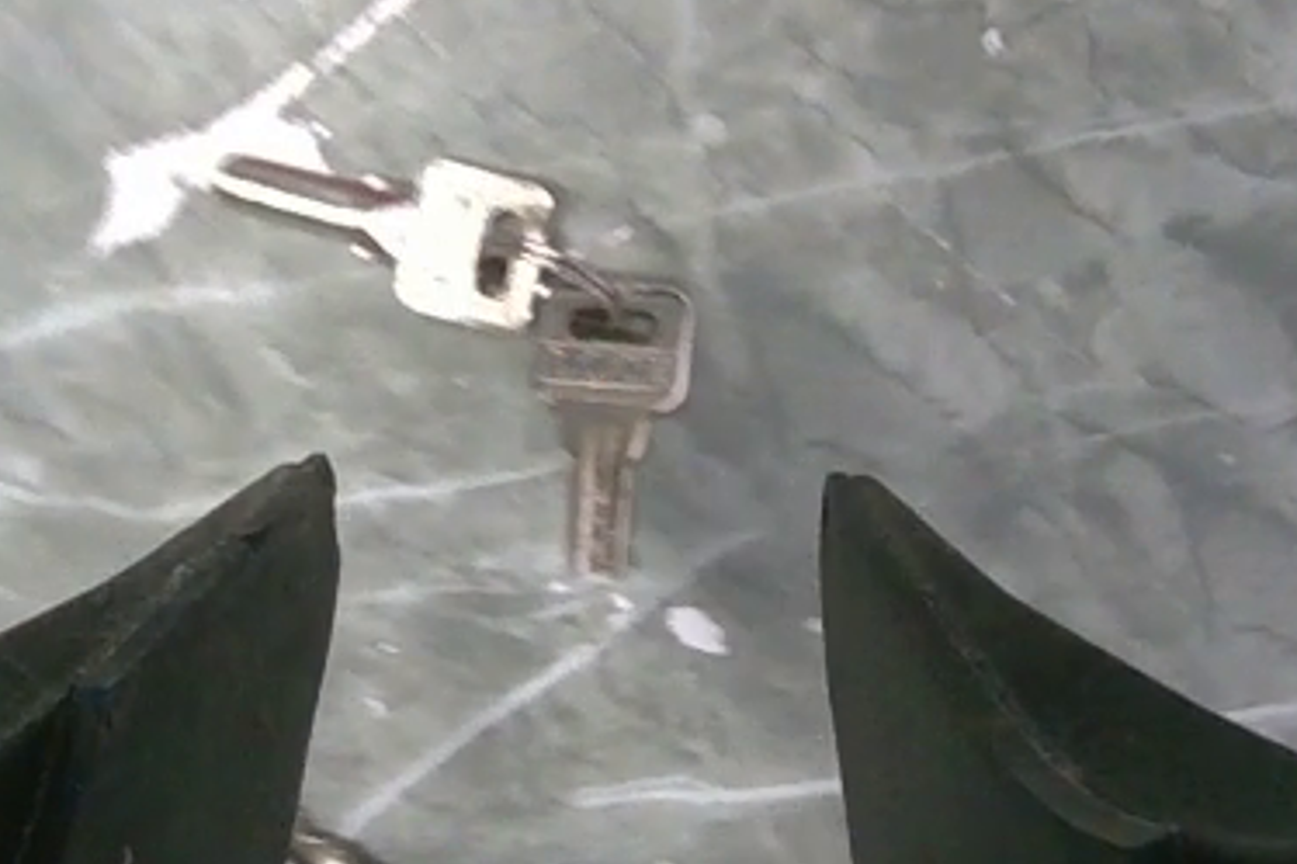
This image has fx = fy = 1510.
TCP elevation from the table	3.6 cm
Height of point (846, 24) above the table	0.0 cm
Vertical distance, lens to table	16.7 cm
